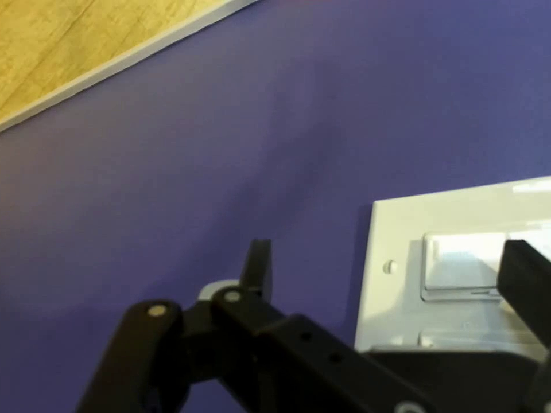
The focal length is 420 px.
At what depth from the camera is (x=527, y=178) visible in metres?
0.181

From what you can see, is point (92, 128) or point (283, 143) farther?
point (92, 128)

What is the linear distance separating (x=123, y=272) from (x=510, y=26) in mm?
313

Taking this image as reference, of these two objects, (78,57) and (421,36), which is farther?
(78,57)

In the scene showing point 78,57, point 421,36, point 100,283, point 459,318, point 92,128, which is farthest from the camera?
point 78,57

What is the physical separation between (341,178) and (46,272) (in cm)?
30.0

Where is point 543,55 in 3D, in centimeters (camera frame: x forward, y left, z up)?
(21.7, -14.4, 8.1)

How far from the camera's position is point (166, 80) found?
0.547 m

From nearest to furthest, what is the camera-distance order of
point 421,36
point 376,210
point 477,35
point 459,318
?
point 459,318 < point 376,210 < point 477,35 < point 421,36

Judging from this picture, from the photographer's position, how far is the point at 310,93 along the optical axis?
13.03 inches

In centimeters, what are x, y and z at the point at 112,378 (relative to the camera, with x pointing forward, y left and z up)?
(8.8, 3.3, -3.5)

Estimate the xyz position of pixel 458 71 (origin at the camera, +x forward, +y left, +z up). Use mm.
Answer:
(249, -111, 82)

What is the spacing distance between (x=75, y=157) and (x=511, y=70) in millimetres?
508

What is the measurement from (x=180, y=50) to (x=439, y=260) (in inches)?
20.41

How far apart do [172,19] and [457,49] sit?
1.624m

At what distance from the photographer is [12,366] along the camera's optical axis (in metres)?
0.334

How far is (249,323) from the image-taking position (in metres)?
0.102

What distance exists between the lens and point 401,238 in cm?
19.5

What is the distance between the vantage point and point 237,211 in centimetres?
29.0

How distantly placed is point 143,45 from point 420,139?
0.560 m

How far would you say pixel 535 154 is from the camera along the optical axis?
0.186 meters

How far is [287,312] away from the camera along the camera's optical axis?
21.4 centimetres

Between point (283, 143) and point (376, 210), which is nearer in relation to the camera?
point (376, 210)
